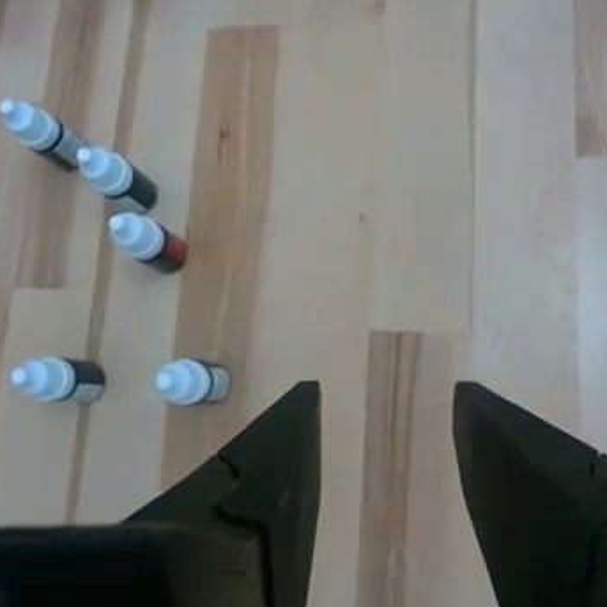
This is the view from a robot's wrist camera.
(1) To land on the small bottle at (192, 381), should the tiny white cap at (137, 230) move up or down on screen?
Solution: Down.
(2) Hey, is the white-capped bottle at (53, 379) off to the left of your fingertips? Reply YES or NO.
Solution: YES.
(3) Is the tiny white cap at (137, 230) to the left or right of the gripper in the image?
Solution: Left.
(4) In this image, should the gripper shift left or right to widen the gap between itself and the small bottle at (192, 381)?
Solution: Right.
